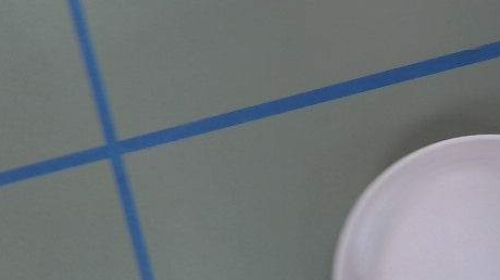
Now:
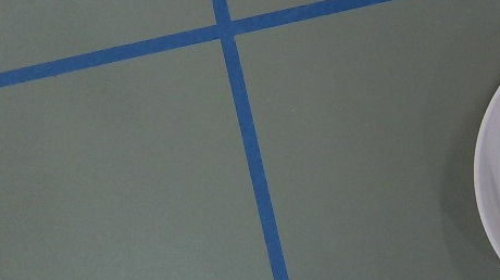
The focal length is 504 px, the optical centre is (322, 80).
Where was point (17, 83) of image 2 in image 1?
out of view
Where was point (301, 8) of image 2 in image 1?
[180, 129]
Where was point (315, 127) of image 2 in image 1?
[198, 242]
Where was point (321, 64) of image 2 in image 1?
[200, 182]
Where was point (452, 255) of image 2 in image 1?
out of view
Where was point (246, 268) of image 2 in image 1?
out of view
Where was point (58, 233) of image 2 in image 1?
out of view
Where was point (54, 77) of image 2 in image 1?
out of view
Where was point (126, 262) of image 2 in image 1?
out of view
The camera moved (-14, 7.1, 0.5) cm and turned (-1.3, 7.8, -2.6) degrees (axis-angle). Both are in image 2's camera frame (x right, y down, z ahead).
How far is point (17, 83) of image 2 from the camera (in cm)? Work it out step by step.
Same point in image 1: out of view, so can't triangulate
Depth ≈ 35.2 cm
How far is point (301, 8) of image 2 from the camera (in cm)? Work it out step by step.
Same point in image 1: (180, 129)
Lens distortion: small
With the camera's turn undone = (180, 129) rotated by (1.3, -7.8, 2.6) degrees = (101, 111)
Disparity in x = 101 − 301 = -200 px
Pixels from centre = 101 − 322 = -221 px
Depth = (focal length × move right − pixels from centre × move ahead) / disparity = (504 × (-14) − (-221) × 0.5) / (-200) = (-7056 − (-110.5)) / (-200) = -6945.5 / (-200) = 34.7 cm
